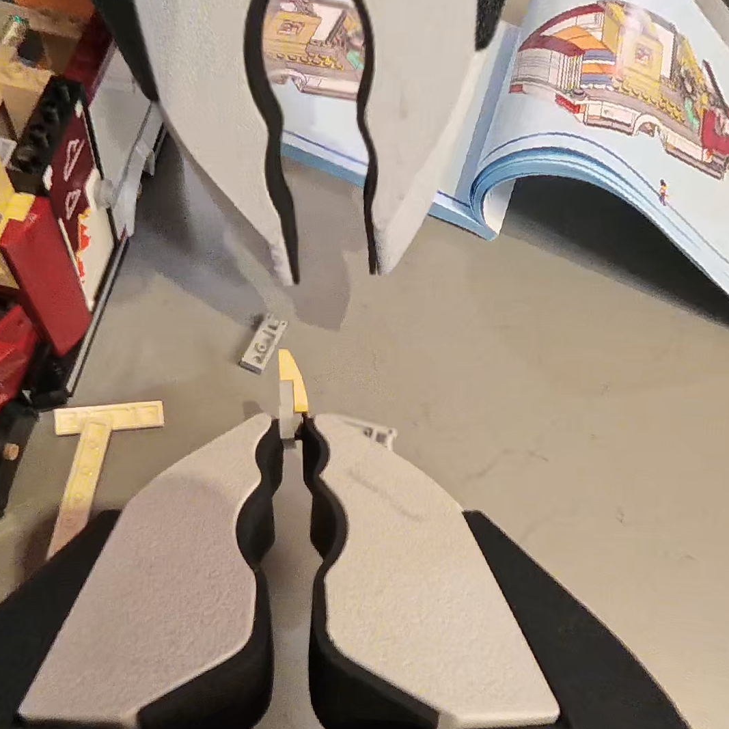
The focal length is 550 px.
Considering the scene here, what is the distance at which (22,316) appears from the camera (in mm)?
141

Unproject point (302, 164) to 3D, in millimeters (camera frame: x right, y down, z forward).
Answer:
(-28, -78, 240)

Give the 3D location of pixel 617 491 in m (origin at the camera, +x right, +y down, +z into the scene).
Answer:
(0.086, 0.047, 0.200)

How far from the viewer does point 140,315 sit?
0.613 ft

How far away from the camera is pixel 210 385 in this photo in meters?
0.180

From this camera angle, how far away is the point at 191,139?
136mm

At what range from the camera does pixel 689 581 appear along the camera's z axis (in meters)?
0.189

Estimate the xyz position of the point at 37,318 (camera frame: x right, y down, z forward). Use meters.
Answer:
(-0.089, -0.012, 0.143)

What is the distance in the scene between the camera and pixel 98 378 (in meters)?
0.171

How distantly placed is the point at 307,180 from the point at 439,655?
0.668ft

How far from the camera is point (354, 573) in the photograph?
0.260 ft

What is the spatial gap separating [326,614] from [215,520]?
2.7 centimetres

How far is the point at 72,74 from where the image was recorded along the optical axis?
14.7 cm

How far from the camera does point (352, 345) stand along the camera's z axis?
20.2 cm

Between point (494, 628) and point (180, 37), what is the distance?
0.426 feet
